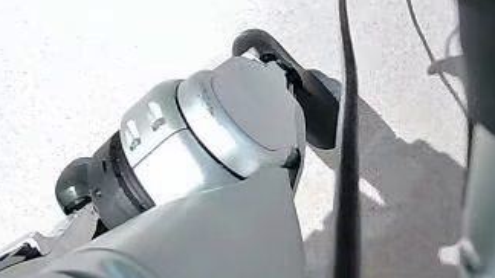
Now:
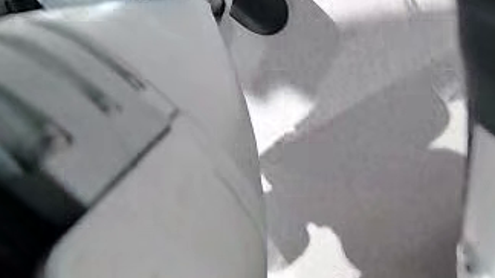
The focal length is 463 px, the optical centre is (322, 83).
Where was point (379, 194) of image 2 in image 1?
out of view
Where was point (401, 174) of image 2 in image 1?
out of view
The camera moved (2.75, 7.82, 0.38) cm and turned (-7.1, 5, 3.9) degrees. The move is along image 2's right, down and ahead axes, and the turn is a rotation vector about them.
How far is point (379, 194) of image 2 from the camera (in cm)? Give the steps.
In image 1: out of view, so can't triangulate
Depth by eye ≈ 69.5 cm
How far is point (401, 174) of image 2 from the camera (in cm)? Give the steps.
In image 1: out of view, so can't triangulate
Depth by eye ≈ 69.1 cm
